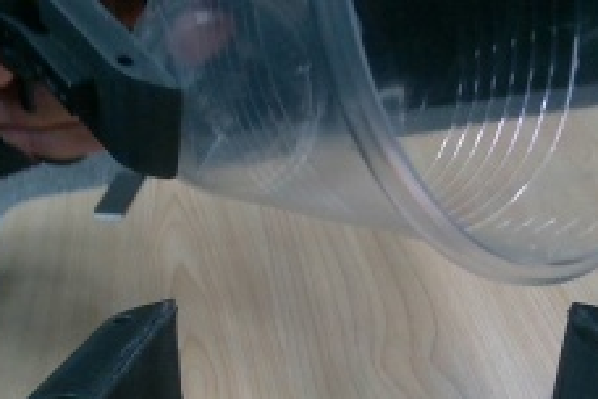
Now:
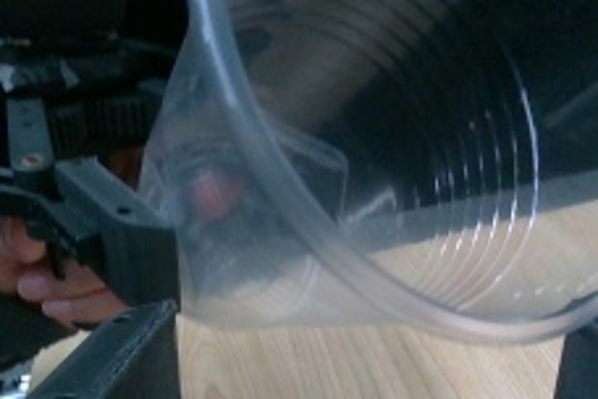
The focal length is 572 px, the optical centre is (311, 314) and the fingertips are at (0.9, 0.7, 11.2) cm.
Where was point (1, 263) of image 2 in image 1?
out of view
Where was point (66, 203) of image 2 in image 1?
[51, 36]
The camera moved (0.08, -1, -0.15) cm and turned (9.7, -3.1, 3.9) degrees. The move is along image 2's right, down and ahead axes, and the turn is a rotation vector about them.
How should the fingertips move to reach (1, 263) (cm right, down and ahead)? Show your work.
In image 1: out of view, so can't triangulate
Estimated depth ≈ 19.2 cm
Right of the camera = (x - centre x) × depth / focal length = (1 - 311) × 19.2 / 572 = -10.4 cm
Down from the camera = (y - centre y) × depth / focal length = (263 - 314) × 19.2 / 572 = -1.7 cm
From the fingertips = (right, down, depth) - fingertips = (-10.4, -1.7, 19.2) - (0.9, 0.7, 11.2) = (-11.3, -2.4, 8.0) cm
Between the fingers? no
